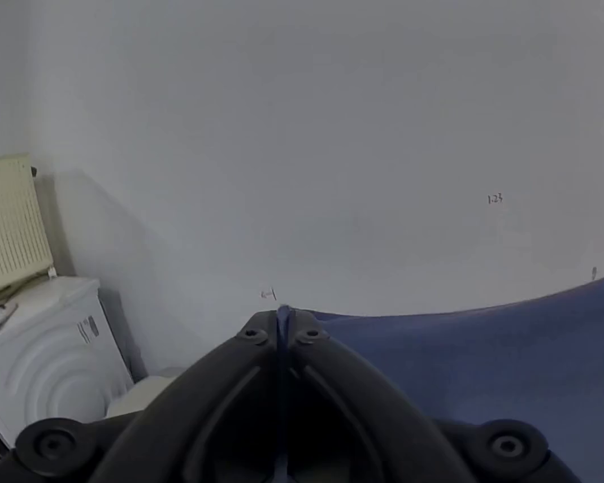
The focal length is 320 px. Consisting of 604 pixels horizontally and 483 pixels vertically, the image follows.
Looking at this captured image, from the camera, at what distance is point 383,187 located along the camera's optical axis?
2.542ft

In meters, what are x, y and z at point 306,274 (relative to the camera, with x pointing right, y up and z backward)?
(0.013, -0.093, -0.900)

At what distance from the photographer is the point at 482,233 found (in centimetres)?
75.1

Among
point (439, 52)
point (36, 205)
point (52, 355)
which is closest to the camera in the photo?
point (439, 52)

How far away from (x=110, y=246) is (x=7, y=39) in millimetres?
1253

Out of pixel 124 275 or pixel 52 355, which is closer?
pixel 52 355

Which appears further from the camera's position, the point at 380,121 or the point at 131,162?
the point at 131,162

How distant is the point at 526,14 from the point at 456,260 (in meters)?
0.665

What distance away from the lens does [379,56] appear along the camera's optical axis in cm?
67.1

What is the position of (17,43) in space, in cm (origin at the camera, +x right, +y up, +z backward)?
(-136.1, 85.9, -90.6)

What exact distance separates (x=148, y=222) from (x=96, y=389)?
629 millimetres

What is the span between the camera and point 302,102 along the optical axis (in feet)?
2.466

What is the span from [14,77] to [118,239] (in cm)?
101.2

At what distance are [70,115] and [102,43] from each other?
0.313 m

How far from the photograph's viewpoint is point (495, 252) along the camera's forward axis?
75.8 cm

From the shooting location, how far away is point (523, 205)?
0.704 meters

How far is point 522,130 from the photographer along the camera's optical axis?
647 mm

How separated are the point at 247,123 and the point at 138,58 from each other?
44.9 cm

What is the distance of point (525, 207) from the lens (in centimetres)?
70.4

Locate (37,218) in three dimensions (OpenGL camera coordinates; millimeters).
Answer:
(-987, 34, -939)

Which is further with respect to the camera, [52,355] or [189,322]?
[189,322]

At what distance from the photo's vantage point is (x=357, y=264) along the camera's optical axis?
85.3cm

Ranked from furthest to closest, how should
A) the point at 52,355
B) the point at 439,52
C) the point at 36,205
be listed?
the point at 36,205 → the point at 52,355 → the point at 439,52
